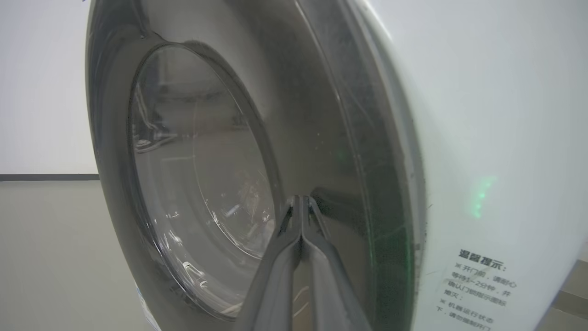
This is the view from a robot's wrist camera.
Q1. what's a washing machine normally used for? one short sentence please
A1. it's used for washing clothes and other laundry.

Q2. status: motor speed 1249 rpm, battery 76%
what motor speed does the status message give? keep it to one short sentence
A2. the motor speed is 1249 rpm.

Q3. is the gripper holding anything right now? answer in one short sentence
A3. no, the gripper doesn't seem to be holding anything.

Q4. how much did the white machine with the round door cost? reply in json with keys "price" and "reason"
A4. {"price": null, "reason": "can't tell the price from the photo"}

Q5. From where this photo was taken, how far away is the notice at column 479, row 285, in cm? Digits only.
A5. 10.8

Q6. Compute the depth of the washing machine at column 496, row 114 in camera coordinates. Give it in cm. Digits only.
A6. 9.3

